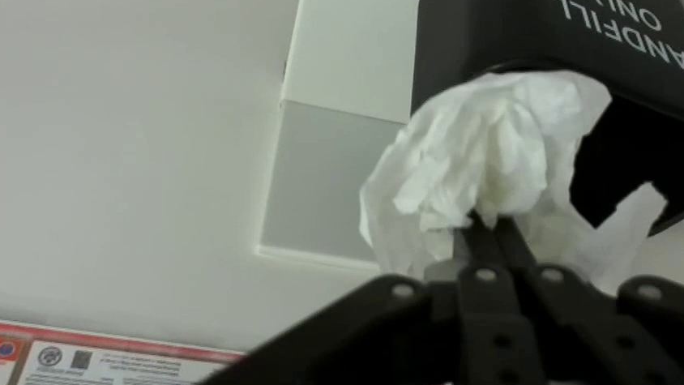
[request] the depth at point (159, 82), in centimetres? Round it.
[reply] About 53 centimetres
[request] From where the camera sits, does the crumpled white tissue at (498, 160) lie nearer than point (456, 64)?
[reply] Yes
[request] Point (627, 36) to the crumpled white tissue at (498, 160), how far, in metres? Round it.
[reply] About 0.23 metres
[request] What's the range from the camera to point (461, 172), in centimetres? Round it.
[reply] About 15 centimetres
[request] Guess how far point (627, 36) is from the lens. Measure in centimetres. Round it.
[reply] About 33 centimetres
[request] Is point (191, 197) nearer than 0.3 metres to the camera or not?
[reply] No
